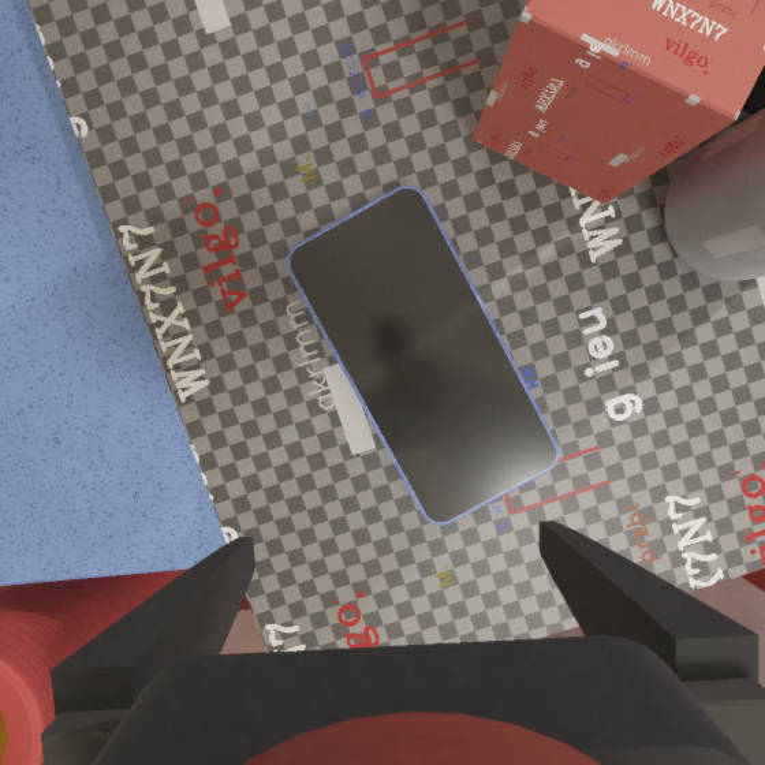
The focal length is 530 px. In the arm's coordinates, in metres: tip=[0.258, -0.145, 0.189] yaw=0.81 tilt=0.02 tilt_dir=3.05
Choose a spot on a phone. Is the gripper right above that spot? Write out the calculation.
Phone: pixel (422, 355)
Where the gripper would land: (394, 471)
Error right in the picture ≈ 0.016 m
Error up in the picture ≈ 0.057 m
Picture right, in the arm's axes = (cos(yaw), sin(yaw)) = (cos(0.81), sin(0.81)) = (0.689, 0.724)
Picture up, in the arm's axes = (-sin(yaw), cos(yaw)) = (-0.724, 0.689)
Move = error right * picture right + error up * picture up = 0.016 * (0.689, 0.724) + 0.057 * (-0.724, 0.689) = (-0.030, 0.051) m
New position = tip + move = (0.258, -0.145) + (-0.030, 0.051) = (0.228, -0.094) m
Distance to move = sqrt((-0.030)^2 + 0.051^2) = 0.059 m
Lined up (within 0.02 m)? 0.059 >= 0.02, so no
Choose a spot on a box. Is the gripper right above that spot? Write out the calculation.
Box: pixel (620, 86)
Where the gripper would land: (394, 471)
Error right in the picture ≈ 0.078 m
Error up in the picture ≈ 0.140 m
Picture right, in the arm's axes = (cos(yaw), sin(yaw)) = (cos(0.81), sin(0.81)) = (0.689, 0.724)
Picture up, in the arm's axes = (-sin(yaw), cos(yaw)) = (-0.724, 0.689)
Move = error right * picture right + error up * picture up = 0.078 * (0.689, 0.724) + 0.140 * (-0.724, 0.689) = (-0.048, 0.153) m
New position = tip + move = (0.258, -0.145) + (-0.048, 0.153) = (0.210, 0.008) m
Distance to move = sqrt((-0.048)^2 + 0.153^2) = 0.160 m
Lined up (within 0.02 m)? 0.160 >= 0.02, so no
